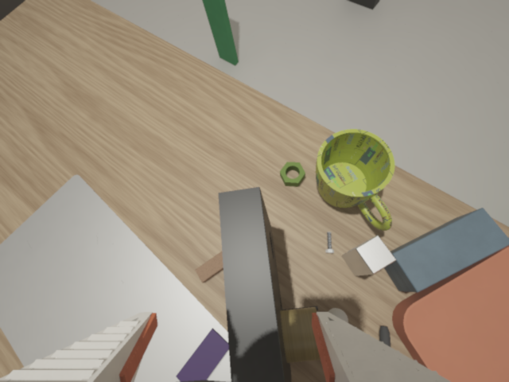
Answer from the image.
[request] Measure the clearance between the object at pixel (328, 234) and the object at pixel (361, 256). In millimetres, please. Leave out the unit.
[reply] 10
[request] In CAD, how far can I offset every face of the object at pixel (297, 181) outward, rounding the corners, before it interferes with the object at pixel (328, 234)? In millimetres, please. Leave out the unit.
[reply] 77
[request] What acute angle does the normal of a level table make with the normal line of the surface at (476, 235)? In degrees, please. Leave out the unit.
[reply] 0
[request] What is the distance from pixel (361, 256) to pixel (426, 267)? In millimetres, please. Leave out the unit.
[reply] 79
